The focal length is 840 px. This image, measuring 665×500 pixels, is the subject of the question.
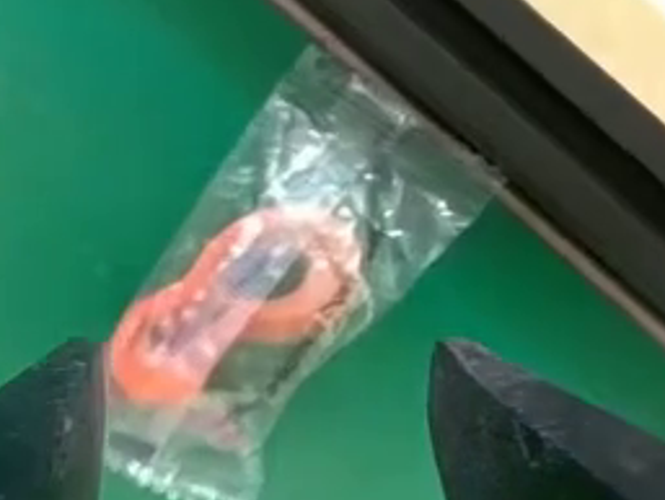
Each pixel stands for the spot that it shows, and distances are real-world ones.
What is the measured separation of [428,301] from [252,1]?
2.36 inches

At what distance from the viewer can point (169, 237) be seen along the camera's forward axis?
147 millimetres

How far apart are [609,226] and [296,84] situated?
55mm

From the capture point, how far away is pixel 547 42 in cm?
13.4

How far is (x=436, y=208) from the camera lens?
141 mm

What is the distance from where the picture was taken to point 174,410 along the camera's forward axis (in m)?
0.14

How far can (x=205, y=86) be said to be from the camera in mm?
145

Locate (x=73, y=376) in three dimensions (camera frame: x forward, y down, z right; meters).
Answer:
(0.089, 0.014, -0.028)

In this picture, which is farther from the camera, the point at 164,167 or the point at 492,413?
the point at 164,167

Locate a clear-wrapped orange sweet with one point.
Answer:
(252, 301)

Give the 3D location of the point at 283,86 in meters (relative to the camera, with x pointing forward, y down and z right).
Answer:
(0.144, -0.028, -0.009)

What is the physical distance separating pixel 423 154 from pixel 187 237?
1.66 inches

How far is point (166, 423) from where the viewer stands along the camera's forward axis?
14.2 centimetres

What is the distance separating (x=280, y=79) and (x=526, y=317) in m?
0.06

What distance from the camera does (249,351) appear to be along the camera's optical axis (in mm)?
141

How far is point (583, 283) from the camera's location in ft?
0.49
